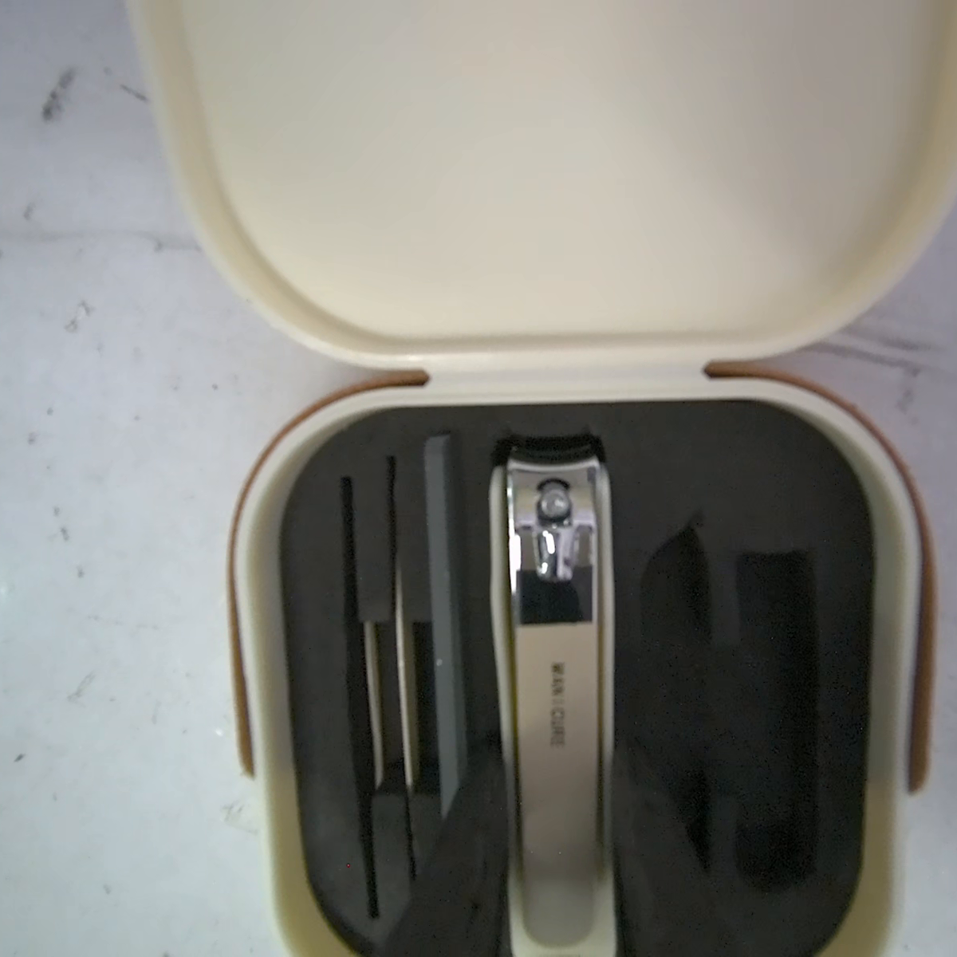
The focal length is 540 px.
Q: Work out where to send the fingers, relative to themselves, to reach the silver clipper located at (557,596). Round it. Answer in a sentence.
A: The arm brings its fingertips to the silver clipper located at (557,596) by translating the gripper 0 cm left, 3 cm up and 0 cm forward.
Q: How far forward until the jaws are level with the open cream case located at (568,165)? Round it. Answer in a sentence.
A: The fingertips would come level with the open cream case located at (568,165) after a forward move of 2 cm.
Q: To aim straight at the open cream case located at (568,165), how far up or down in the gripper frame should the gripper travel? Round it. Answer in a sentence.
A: Viewed through the wrist-mounted camera, the open cream case located at (568,165) is displaced vertically from the gripper's boresight by 9 cm up.
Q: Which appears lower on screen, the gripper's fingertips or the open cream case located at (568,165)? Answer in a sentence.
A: The gripper's fingertips are lower in the image.
